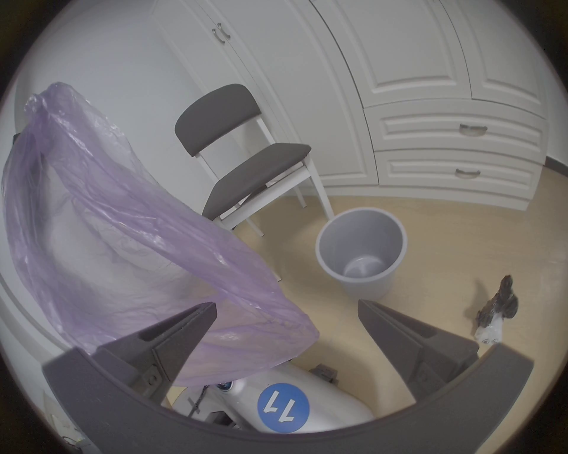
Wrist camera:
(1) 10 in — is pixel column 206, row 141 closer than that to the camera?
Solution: no
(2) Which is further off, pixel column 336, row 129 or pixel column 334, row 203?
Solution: pixel column 334, row 203
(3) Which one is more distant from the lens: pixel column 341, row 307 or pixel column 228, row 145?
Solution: pixel column 228, row 145
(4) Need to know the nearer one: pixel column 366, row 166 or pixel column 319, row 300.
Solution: pixel column 319, row 300
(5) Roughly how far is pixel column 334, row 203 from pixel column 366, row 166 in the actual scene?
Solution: 11.2 in
